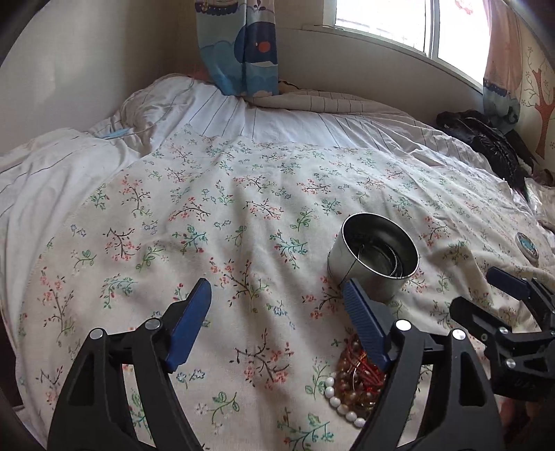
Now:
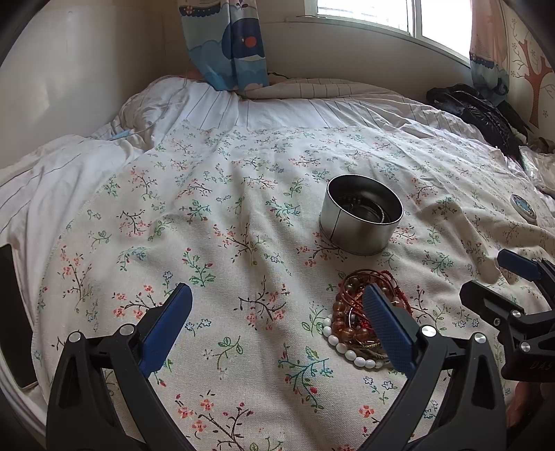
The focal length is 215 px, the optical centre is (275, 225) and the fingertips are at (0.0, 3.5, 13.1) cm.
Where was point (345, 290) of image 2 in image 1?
[351, 347]
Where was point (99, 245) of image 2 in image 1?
[83, 266]
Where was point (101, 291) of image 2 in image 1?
[83, 330]
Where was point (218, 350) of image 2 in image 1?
[213, 405]
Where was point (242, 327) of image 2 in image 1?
[239, 382]
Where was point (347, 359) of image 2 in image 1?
[347, 420]
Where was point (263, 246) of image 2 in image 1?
[265, 294]
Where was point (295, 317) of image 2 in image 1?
[299, 381]
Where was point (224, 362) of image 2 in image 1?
[220, 418]
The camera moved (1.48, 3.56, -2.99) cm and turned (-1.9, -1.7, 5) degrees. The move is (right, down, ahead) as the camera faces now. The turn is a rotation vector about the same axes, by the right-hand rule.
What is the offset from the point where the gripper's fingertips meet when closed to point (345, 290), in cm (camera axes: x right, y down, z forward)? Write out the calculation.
In image 1: (351, 347)
Lens distortion: too large to triangulate
Depth ≈ 19.4 cm
Right of the camera ≈ 6.8 cm
Down from the camera ≈ 6.2 cm
Offset = (right, down, depth) - fingertips = (6.8, 6.2, 19.4) - (0.0, 3.5, 13.1) = (6.8, 2.7, 6.3) cm
Would the fingertips close on that exact spot? no
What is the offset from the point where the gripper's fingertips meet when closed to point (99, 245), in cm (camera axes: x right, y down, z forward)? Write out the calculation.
In image 1: (83, 266)
Lens distortion: too large to triangulate
Depth ≈ 20.5 cm
Right of the camera ≈ -22.6 cm
Down from the camera ≈ 2.5 cm
Offset = (right, down, depth) - fingertips = (-22.6, 2.5, 20.5) - (0.0, 3.5, 13.1) = (-22.6, -1.0, 7.4) cm
Would the fingertips close on that exact spot? no
